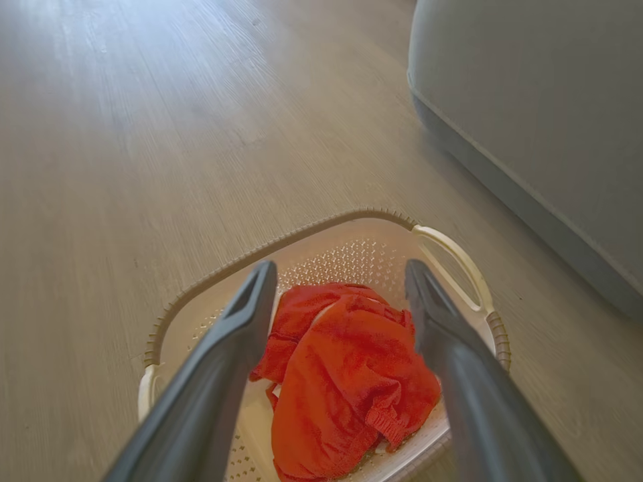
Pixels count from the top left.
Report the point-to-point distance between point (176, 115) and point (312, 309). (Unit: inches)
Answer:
22.9
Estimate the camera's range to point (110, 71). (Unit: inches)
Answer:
33.3
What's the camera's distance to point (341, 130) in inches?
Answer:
26.2
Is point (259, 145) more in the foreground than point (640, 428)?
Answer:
no
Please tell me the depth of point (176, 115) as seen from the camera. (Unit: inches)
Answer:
28.8
